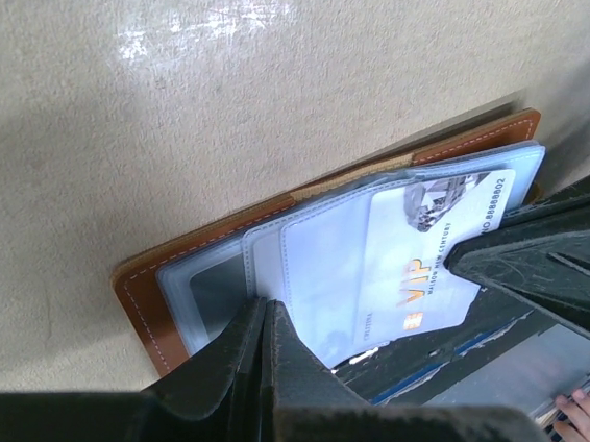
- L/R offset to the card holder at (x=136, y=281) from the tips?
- Left: 3.4 centimeters
